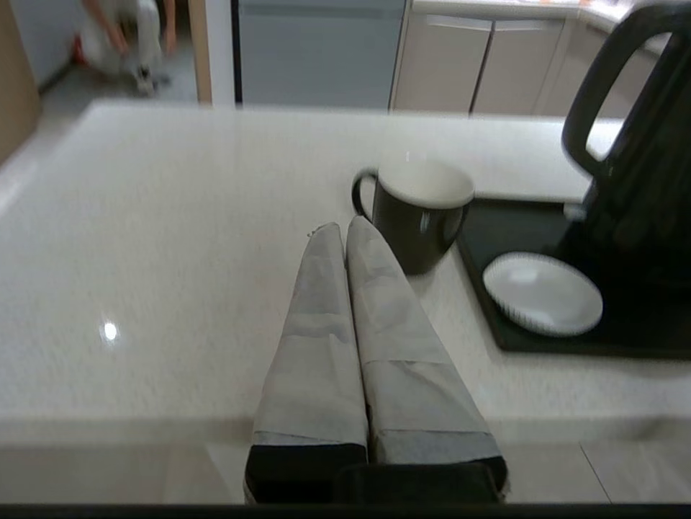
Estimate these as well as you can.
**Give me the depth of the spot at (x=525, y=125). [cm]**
82 cm

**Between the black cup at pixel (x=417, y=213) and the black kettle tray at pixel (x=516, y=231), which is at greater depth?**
The black kettle tray

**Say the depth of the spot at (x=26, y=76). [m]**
2.36 m

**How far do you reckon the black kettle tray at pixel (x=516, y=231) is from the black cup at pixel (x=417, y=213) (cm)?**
20 cm

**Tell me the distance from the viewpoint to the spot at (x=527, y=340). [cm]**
42 cm

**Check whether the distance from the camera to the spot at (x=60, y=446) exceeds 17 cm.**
Yes

